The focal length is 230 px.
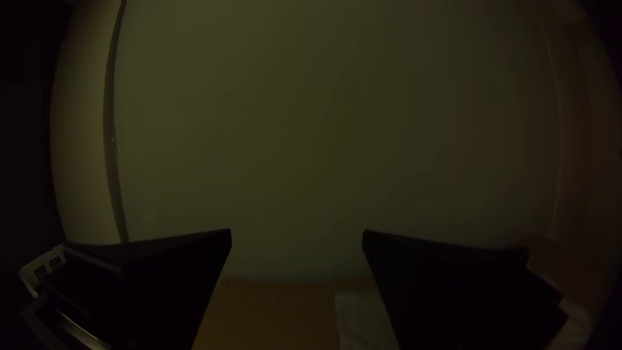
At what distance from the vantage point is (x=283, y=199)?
0.532 metres

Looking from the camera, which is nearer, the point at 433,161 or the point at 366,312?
the point at 366,312

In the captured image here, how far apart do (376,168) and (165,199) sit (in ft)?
1.837

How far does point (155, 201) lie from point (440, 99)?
831mm

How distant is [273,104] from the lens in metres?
0.494

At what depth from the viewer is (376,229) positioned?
53.8 centimetres

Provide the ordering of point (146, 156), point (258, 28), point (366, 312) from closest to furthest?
point (366, 312) < point (258, 28) < point (146, 156)

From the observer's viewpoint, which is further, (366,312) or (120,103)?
(120,103)

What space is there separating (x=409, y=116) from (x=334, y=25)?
11.42 inches

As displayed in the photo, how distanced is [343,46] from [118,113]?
0.676 metres

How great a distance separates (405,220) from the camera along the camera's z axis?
0.532 m

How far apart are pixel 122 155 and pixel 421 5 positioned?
98.9 cm

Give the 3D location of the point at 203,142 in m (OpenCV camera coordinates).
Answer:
(-0.229, -0.087, 0.515)

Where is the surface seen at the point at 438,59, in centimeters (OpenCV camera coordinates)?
(38.0, -31.7, 44.8)

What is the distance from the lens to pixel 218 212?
544mm

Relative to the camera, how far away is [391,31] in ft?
1.450

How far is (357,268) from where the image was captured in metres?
0.557

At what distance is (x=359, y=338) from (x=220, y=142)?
20.56 inches

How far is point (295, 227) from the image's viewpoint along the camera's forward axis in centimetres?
54.3

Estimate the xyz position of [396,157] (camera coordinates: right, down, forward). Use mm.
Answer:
(240, -48, 505)

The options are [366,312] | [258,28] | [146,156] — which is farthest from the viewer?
[146,156]

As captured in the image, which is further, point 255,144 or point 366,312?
point 255,144

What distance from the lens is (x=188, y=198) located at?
0.541 meters
